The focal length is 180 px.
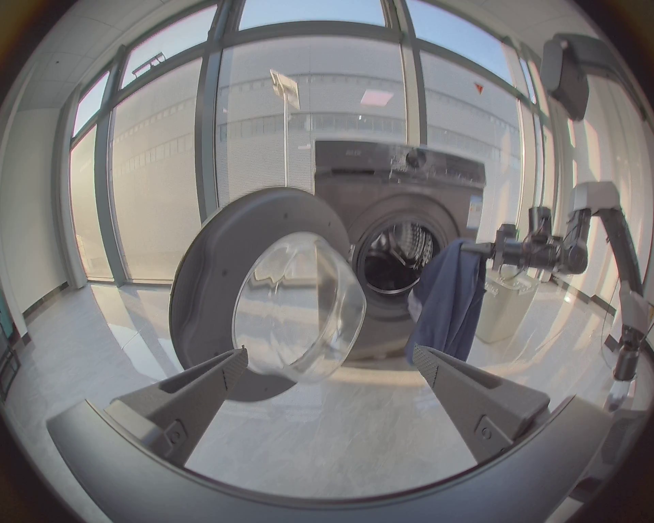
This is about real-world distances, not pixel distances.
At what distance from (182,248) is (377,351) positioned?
148.8 centimetres

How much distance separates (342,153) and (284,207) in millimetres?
283

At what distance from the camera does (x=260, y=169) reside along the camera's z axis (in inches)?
44.02

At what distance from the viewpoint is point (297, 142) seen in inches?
41.98

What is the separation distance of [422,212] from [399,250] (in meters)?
0.364

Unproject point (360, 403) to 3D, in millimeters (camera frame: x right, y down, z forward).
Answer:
(122, 526, 538)

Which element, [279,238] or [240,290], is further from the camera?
[279,238]

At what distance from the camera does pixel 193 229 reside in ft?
3.582

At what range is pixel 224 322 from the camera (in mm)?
219

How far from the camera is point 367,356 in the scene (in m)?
0.712

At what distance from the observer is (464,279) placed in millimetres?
352

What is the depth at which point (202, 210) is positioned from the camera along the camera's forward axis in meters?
1.049

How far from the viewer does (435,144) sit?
108.0 centimetres

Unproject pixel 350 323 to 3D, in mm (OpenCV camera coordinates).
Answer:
(54, 147, 398)

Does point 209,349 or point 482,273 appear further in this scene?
point 482,273

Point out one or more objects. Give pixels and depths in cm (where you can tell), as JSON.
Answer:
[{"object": "machine", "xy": [398, 224]}, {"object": "blue garment", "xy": [446, 304], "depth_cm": 37.3}]

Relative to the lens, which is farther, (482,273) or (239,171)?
(239,171)

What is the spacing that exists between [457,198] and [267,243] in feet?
1.921
